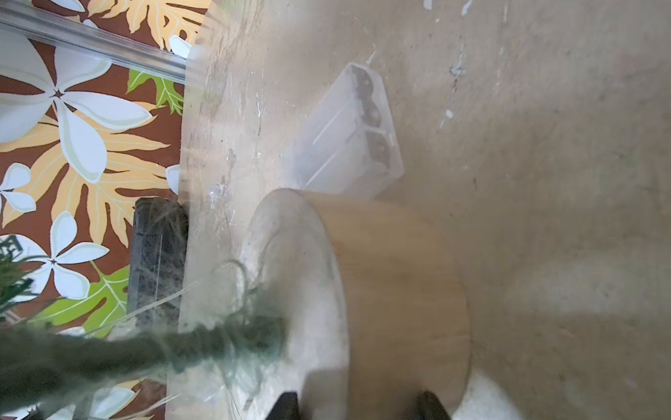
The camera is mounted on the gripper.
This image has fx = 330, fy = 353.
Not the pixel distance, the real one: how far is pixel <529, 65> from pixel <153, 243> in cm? My estimate is 53.5 centimetres.
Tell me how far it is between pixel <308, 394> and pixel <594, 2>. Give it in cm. About 12.6 centimetres, straight-line.
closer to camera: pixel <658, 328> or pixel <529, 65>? I'd say pixel <658, 328>.
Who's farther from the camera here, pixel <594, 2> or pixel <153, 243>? Looks like pixel <153, 243>.
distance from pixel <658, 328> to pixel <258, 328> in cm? Approximately 10.5 centimetres.
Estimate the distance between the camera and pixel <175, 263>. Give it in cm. Somewhere near 53.3 centimetres.
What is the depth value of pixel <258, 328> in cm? About 10.5 centimetres.
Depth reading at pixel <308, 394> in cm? The camera is 9.1 centimetres from pixel <308, 394>.
